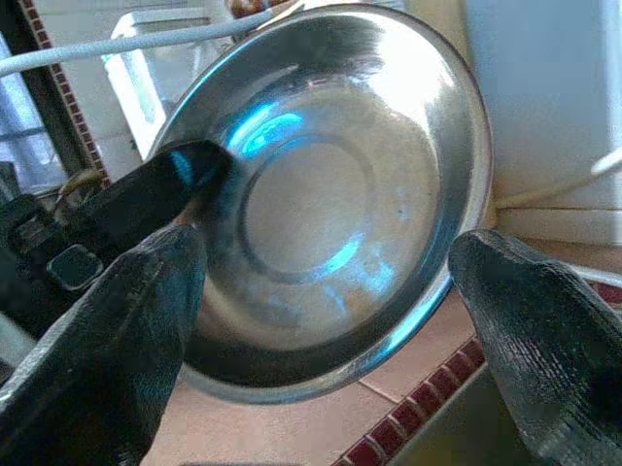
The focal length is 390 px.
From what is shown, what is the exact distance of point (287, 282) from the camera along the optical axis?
16.5 centimetres

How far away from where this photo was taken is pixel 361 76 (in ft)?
0.542

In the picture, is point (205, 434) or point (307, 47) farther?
point (205, 434)

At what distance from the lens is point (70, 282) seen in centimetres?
15.2

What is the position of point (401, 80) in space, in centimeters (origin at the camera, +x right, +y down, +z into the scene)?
(3.6, -5.7, 15.0)

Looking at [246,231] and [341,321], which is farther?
[246,231]

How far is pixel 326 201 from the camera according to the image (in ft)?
0.545

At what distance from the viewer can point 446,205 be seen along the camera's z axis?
0.129m

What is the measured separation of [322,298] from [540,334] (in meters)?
0.093

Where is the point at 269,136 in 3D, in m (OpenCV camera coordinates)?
(-0.020, -0.045, 0.193)

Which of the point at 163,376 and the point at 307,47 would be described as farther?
the point at 307,47

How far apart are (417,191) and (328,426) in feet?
0.631

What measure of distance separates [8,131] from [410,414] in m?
1.057

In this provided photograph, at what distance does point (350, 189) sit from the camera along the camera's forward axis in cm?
16.1

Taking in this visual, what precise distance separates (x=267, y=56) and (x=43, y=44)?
819 mm

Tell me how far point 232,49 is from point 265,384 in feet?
0.517

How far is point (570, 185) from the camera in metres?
0.370

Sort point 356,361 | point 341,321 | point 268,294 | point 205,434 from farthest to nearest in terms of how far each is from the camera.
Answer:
1. point 205,434
2. point 268,294
3. point 341,321
4. point 356,361

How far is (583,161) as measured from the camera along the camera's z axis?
35.5 centimetres

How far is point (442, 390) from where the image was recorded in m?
0.270

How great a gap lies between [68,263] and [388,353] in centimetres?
12.7

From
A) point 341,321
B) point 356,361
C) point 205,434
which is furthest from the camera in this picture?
point 205,434

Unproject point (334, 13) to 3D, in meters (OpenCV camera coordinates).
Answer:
(0.011, -0.088, 0.157)
